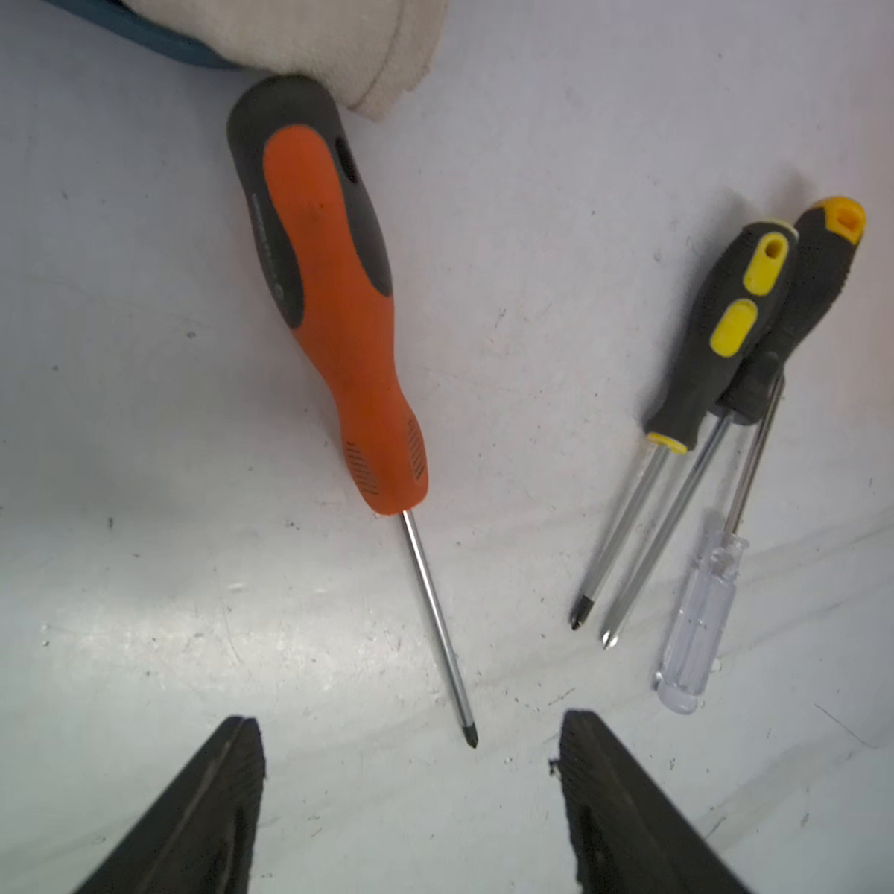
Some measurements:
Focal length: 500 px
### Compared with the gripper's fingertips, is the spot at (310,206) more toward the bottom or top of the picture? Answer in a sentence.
The spot at (310,206) is nearer the top of the picture than the gripper's fingertips.

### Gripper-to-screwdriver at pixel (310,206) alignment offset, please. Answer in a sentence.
To aim the arm at the screwdriver at pixel (310,206), jog it 0.7 inches left and 3.3 inches up.

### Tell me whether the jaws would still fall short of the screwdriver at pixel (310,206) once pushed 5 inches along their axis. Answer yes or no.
no

